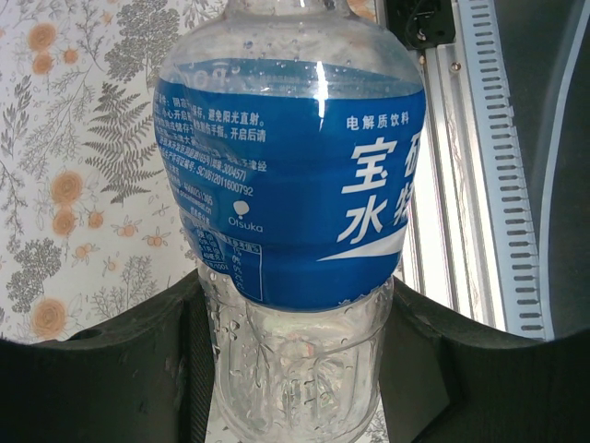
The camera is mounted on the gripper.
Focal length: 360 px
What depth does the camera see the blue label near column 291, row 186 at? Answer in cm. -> Close to 6.2 cm.
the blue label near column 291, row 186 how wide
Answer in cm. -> Just about 5.0 cm.
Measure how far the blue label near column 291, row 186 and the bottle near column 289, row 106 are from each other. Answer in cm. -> About 1.3 cm.
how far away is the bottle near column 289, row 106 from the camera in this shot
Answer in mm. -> Around 57 mm.
